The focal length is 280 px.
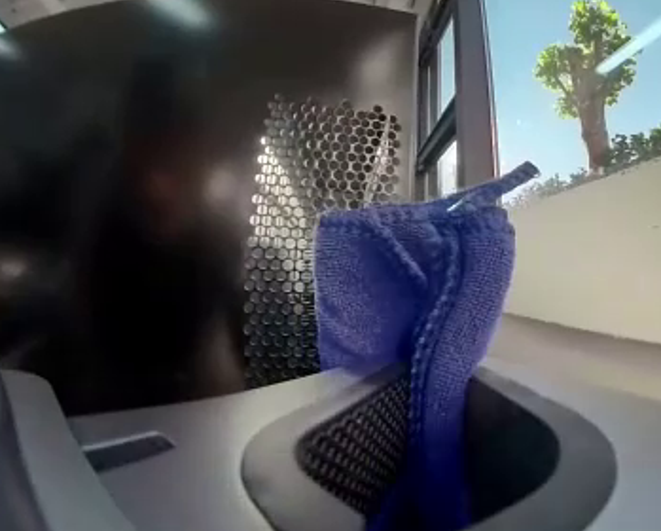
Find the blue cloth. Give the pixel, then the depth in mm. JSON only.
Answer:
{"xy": [410, 275], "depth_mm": 92}

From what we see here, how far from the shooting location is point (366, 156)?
0.122m

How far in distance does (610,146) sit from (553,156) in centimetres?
19.4

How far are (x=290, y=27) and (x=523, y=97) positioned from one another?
100.0 cm

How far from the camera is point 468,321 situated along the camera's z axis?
3.05 inches

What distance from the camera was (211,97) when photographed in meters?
0.126

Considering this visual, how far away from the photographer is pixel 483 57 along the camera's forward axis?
875 mm

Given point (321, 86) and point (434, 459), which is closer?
point (434, 459)

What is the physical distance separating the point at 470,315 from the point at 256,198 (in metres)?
0.097

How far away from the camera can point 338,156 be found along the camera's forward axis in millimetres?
122

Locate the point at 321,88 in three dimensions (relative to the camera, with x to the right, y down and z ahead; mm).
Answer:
(-9, -82, 123)

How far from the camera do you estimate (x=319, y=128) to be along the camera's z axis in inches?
4.84

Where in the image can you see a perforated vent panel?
(283,238)

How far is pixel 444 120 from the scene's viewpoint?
1.243m

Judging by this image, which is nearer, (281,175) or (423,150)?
(281,175)

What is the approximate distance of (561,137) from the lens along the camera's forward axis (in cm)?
57.4

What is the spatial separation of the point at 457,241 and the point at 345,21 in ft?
0.448

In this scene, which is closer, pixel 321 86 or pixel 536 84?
pixel 321 86

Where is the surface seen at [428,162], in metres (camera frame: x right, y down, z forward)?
(0.621, -0.676, 1.713)
